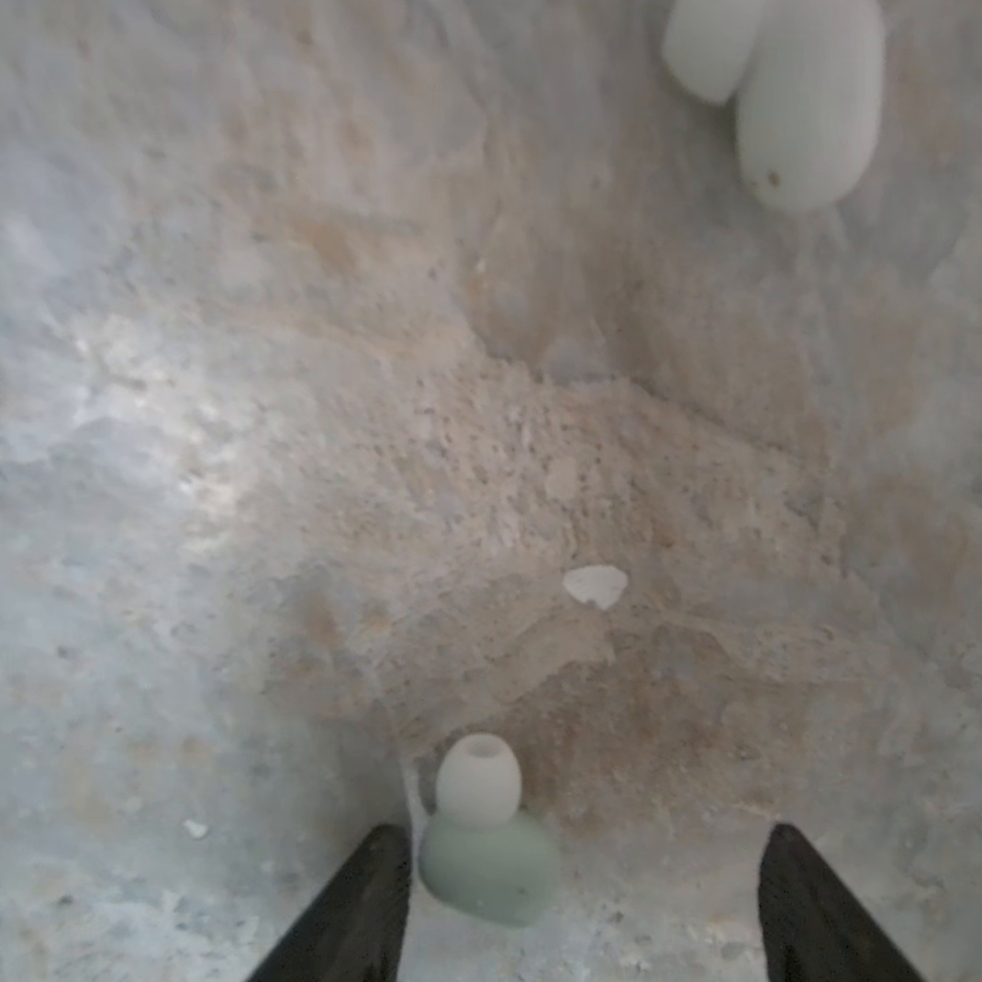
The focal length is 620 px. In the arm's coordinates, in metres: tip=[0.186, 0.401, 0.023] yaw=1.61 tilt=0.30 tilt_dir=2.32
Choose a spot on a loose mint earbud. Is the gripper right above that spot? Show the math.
Loose mint earbud: pixel (486, 858)
Where the gripper would land: (569, 814)
Offset right in the picture ~ -0.014 m
Offset up in the picture ~ 0.001 m
Picture right, in the arm's axes = (cos(yaw), sin(yaw)) = (cos(1.61), sin(1.61)) = (-0.039, 0.999)
Picture up, in the arm's axes = (-sin(yaw), cos(yaw)) = (-0.999, -0.039)
Move = offset right * picture right + offset up * picture up = -0.014 * (-0.039, 0.999) + 0.001 * (-0.999, -0.039) = (0.000, -0.014) m
New position = tip + move = (0.186, 0.401) + (0.000, -0.014) = (0.186, 0.387) m
Distance to move = sqrt(0.000**2 + (-0.014)**2) = 0.014 m
Lined up (within 0.02 m)? 0.014 < 0.02, so yes
